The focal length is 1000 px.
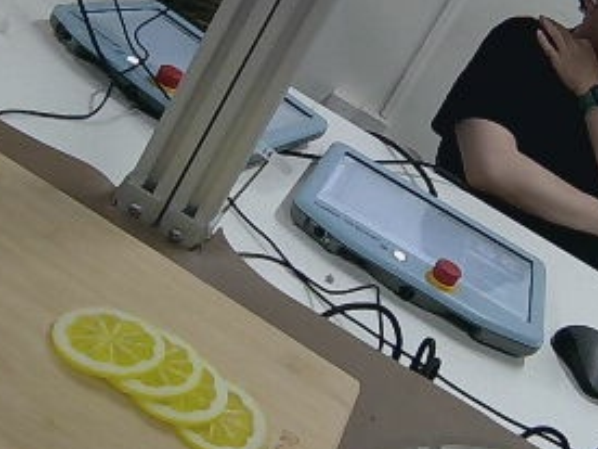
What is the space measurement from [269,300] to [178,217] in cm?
8.3

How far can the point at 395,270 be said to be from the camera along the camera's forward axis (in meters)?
1.01

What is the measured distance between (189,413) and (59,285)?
0.11m

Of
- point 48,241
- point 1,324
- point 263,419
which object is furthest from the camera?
point 48,241

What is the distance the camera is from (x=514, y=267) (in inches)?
45.48

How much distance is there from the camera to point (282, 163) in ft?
3.77

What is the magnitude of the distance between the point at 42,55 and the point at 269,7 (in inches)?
21.10

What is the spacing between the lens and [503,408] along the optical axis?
943 mm

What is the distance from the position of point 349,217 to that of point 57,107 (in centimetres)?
31.7

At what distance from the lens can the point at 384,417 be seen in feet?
2.13

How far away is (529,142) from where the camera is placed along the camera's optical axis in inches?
65.35

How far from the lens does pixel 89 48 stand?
109.2 cm

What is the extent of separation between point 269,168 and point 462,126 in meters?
0.63

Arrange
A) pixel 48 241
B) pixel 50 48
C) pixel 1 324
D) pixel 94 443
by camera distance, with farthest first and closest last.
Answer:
pixel 50 48
pixel 48 241
pixel 1 324
pixel 94 443

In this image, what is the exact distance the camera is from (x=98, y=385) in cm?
52.0

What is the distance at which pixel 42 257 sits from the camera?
58.1cm

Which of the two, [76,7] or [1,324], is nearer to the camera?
[1,324]

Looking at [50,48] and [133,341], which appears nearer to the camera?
[133,341]

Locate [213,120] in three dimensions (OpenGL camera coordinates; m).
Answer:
(-0.055, 0.067, -0.646)

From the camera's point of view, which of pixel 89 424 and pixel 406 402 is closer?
pixel 89 424

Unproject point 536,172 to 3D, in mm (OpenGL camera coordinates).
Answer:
(385, 84, -1608)

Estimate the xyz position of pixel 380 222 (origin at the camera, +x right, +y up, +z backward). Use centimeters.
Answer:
(8.8, 0.3, -108.7)

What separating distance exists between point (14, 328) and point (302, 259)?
1.612 feet
